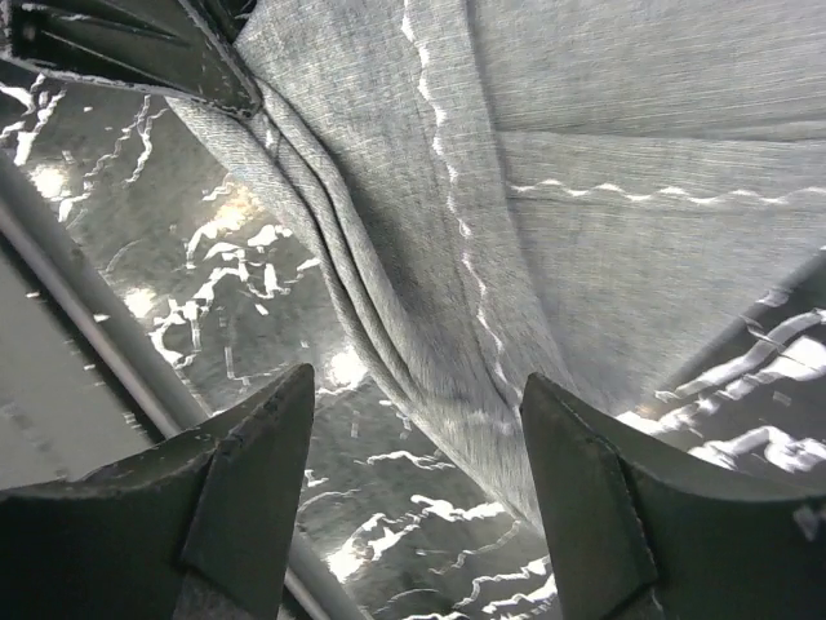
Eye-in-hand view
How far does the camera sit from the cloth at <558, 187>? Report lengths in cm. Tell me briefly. It's 21 cm away.
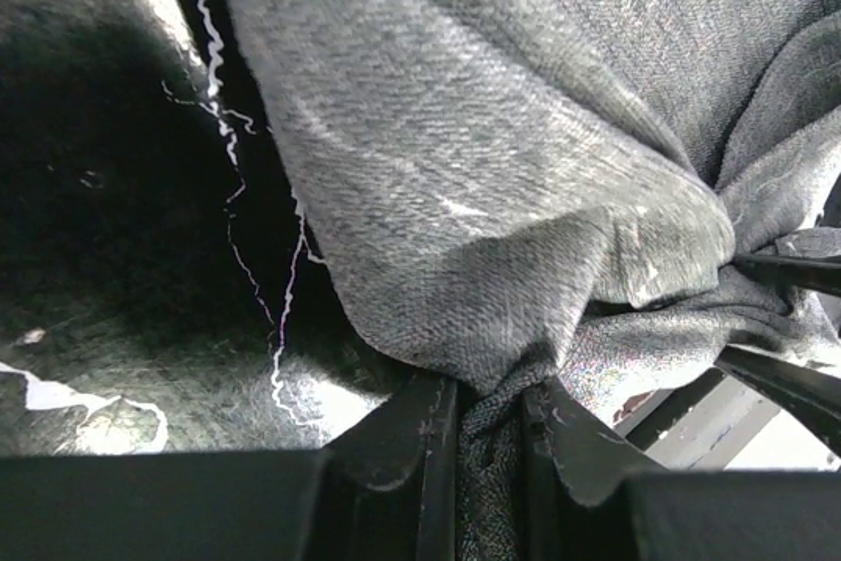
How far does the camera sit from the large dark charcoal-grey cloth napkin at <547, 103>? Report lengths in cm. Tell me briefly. It's 11 cm away.
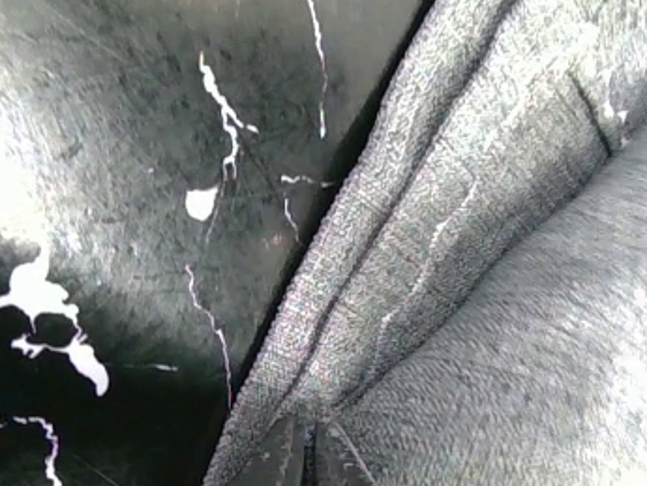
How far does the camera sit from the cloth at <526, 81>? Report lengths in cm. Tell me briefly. It's 16 cm away.
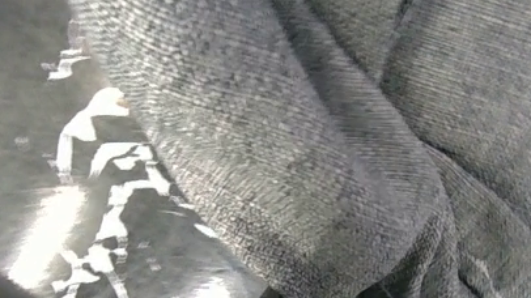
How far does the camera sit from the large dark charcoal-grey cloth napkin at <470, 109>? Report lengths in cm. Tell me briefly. It's 13 cm away.
